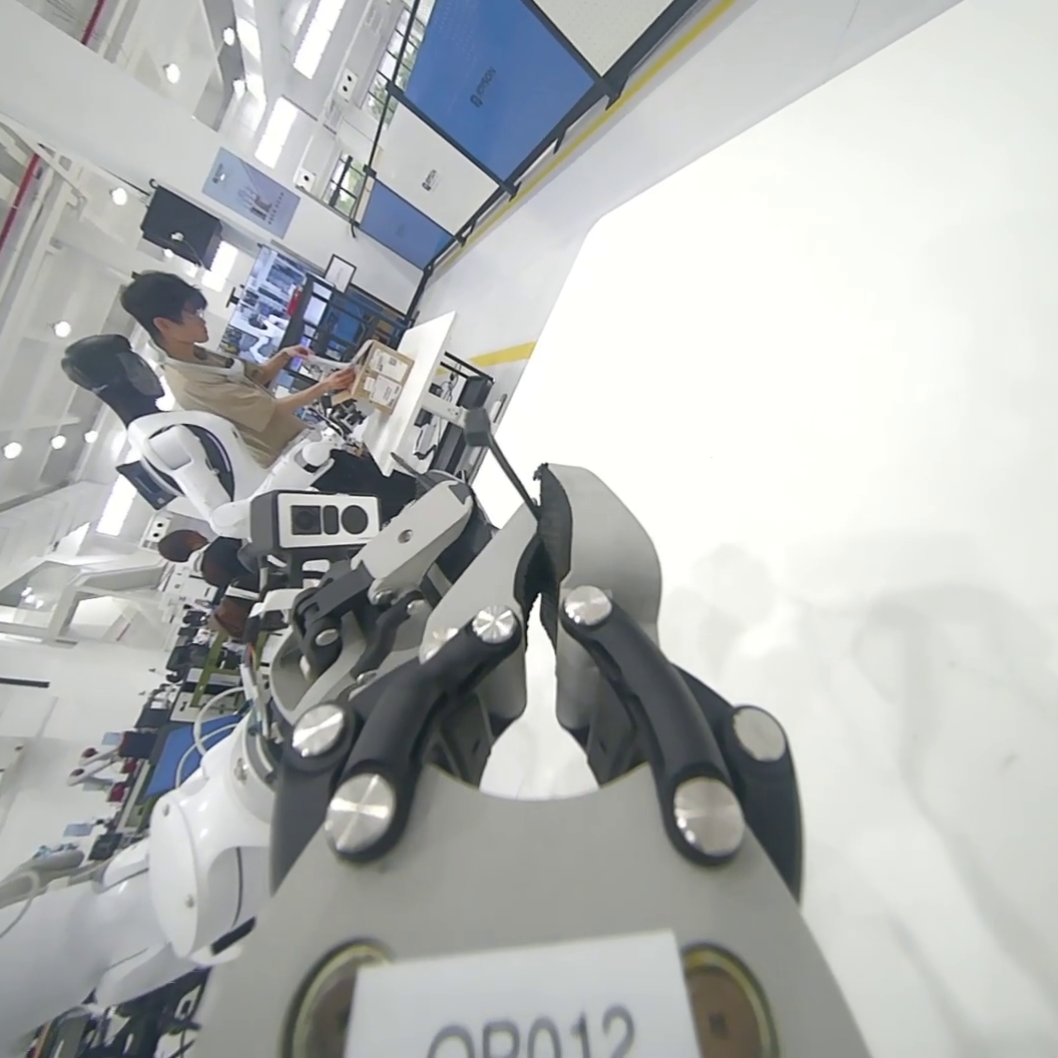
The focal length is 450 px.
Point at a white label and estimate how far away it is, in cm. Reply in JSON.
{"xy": [611, 997], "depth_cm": 4.5}
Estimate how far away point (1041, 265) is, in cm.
20.0
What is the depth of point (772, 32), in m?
1.517
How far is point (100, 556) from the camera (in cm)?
444.7
